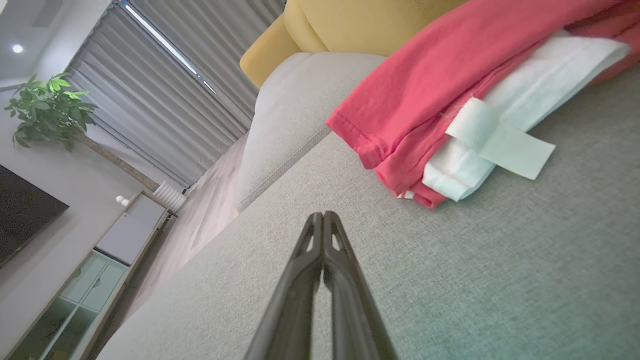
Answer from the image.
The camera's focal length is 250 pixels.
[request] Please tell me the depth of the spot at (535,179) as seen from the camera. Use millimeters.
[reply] 138 mm
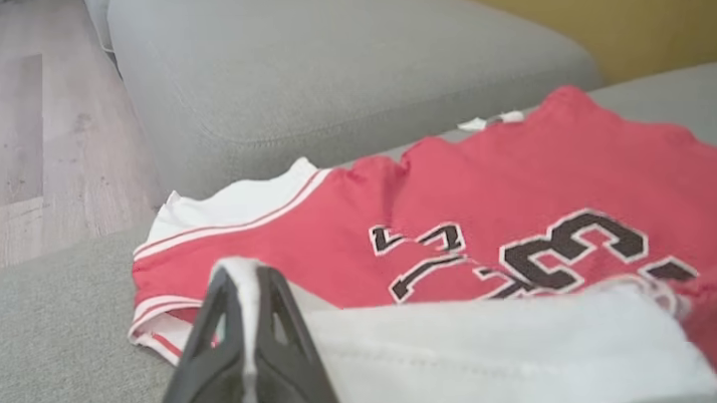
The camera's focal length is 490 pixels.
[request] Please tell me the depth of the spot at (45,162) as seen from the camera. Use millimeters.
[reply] 1119 mm
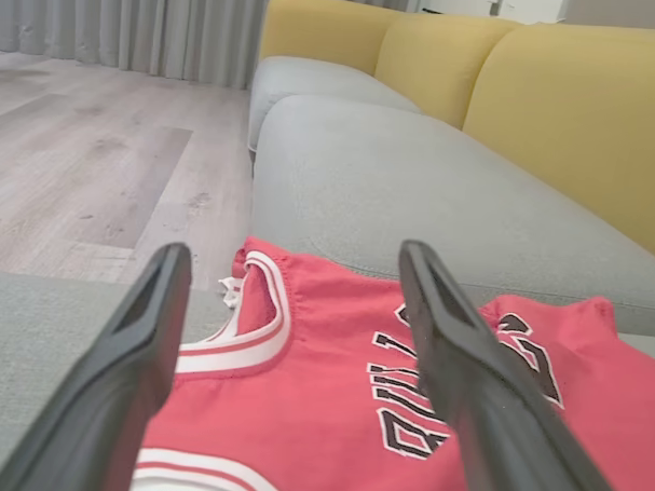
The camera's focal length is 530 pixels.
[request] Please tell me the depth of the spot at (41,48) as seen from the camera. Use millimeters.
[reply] 3227 mm
